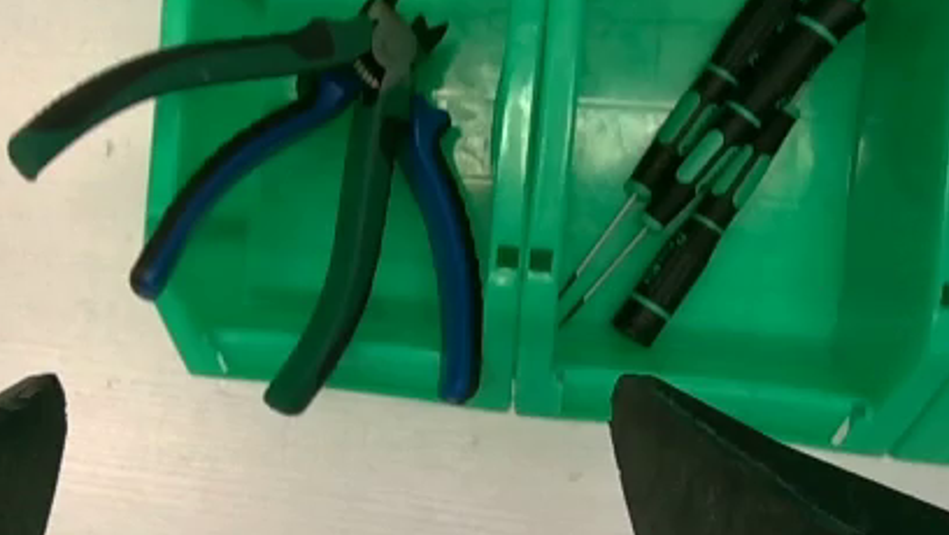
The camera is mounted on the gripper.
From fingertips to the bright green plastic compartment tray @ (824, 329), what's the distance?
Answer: about 24.2 cm
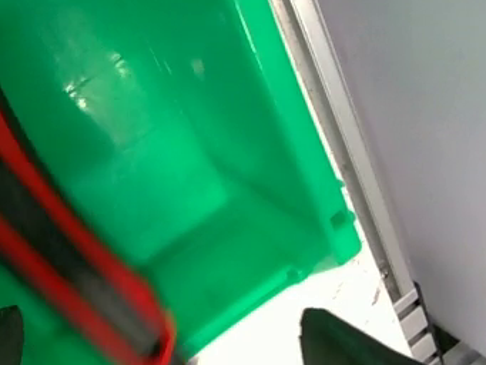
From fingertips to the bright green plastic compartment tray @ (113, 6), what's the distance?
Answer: about 11.3 cm
